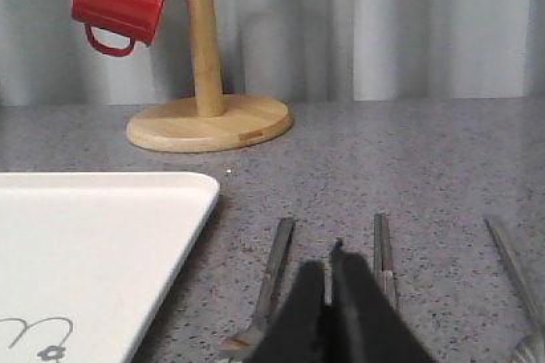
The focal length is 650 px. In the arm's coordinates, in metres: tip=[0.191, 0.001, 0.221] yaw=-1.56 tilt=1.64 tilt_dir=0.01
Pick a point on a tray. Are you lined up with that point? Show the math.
Tray: pixel (37, 276)
Spot straight below the gripper: below the image
Offset right in the image ≈ -0.164 m
Offset up in the image ≈ 0.214 m
Image right, in the arm's axes = (cos(yaw), sin(yaw)) = (cos(-1.56), sin(-1.56)) = (0.011, -1.000)
Image up, in the arm's axes = (-sin(yaw), cos(yaw)) = (1.000, 0.011)
Move = offset right * image right + offset up * image up = -0.164 * (0.011, -1.000) + 0.214 * (1.000, 0.011) = (0.212, 0.166) m
Target = tip + move = (0.191, 0.001) + (0.212, 0.166) = (0.403, 0.167) m
Distance to move = sqrt(0.212^2 + 0.166^2) = 0.269 m
Lined up (within 0.02 m)? 0.269 >= 0.02, so no
